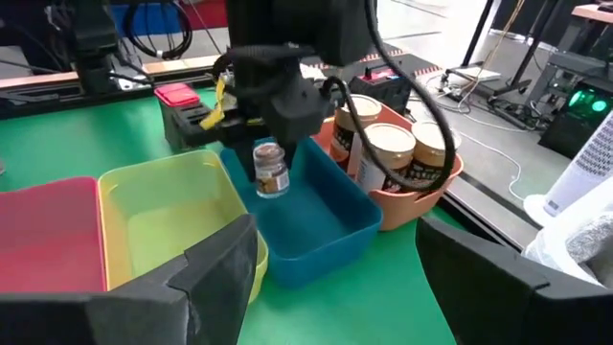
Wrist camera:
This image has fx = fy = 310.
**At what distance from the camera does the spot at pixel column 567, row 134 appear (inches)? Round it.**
Estimated at 90 in.

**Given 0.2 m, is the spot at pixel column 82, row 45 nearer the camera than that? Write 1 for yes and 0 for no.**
0

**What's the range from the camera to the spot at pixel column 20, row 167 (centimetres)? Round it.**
About 43 cm from the camera.

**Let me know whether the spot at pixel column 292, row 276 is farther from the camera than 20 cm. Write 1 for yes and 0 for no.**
1

